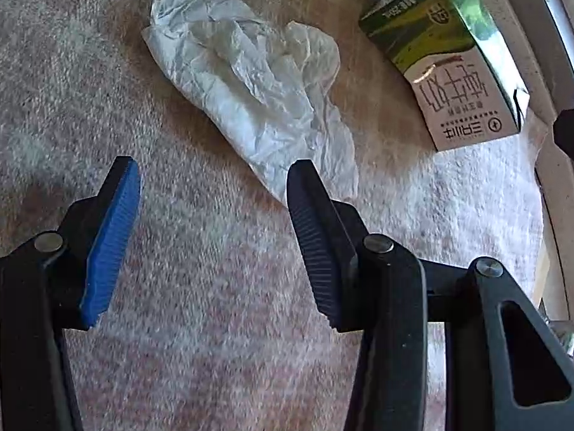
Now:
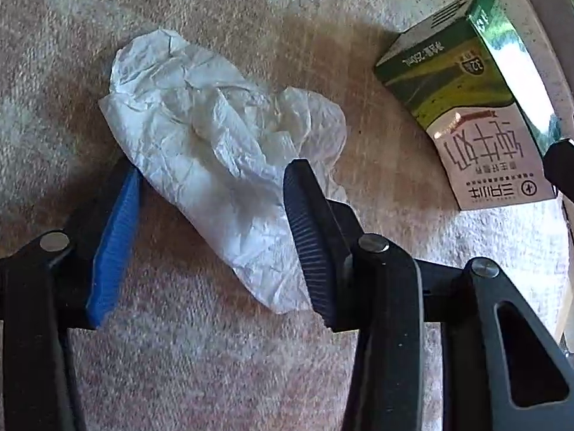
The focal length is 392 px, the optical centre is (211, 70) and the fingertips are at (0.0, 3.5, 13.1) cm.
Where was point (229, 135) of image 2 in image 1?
[244, 56]
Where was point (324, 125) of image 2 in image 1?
[321, 52]
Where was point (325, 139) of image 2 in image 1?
[322, 64]
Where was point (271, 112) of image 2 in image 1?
[277, 40]
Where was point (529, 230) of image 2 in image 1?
[502, 182]
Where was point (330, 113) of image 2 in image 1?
[325, 43]
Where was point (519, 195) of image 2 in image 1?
[487, 132]
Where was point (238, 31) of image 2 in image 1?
out of view
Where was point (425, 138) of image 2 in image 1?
[403, 83]
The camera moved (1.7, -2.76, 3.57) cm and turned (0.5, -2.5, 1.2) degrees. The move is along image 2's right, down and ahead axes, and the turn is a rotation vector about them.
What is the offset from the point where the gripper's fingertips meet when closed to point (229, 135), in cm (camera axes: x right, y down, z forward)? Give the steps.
Match in image 1: (244, 56)
Lens distortion: small
Corrected for the turn = (244, 56) rotated by (-0.5, 2.5, -1.2) degrees = (261, 58)
Parallax in y = 58 - 135 = -77 px
Pixels from centre = 58 - 70 = -12 px
Depth = (focal length · move down - pixels from centre · move ahead) / parallax = (392 · (-2.76) - (-12) · 3.57) / (-77) = (-1081.92 - (-42.84)) / (-77) = -1039.08 / (-77) = 13.5 cm
Right of the camera = (x - centre x) · depth / focal length = (229 - 211) · 13.5 / 392 = 0.6 cm
Down from the camera = (y - centre y) · depth / focal length = (135 - 70) · 13.5 / 392 = 2.2 cm
Offset = (right, down, depth) - fingertips = (0.6, 2.2, 13.5) - (0.0, 3.5, 13.1) = (0.6, -1.3, 0.4) cm
Between the fingers? maybe
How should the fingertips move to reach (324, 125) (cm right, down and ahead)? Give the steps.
Match in image 1: (321, 52)
Lens distortion: small
Corrected for the turn = (321, 52) rotated by (-0.5, 2.5, -1.2) degrees = (339, 53)
Parallax in y = 53 - 125 = -72 px
Pixels from centre = 53 - 70 = -17 px
Depth = (focal length · move down - pixels from centre · move ahead) / parallax = (392 · (-2.76) - (-17) · 3.57) / (-72) = (-1081.92 - (-60.69)) / (-72) = -1021.23 / (-72) = 14.2 cm
Right of the camera ≈ 4.3 cm
Down from the camera ≈ 2.1 cm
Offset = (right, down, depth) - fingertips = (4.3, 2.1, 14.2) - (0.0, 3.5, 13.1) = (4.3, -1.4, 1.1) cm
Between the fingers? maybe
